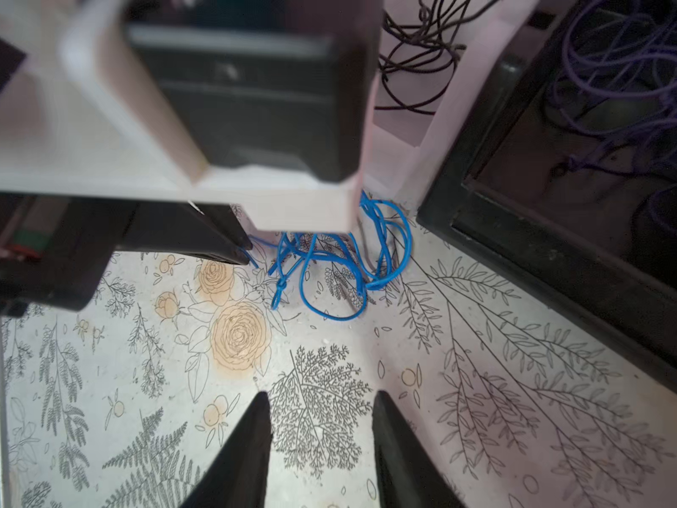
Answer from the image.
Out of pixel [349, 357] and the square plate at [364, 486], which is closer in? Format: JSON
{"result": null}
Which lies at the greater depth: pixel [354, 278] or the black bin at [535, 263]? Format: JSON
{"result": "pixel [354, 278]"}
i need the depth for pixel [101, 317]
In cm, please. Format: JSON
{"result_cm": 19.3}
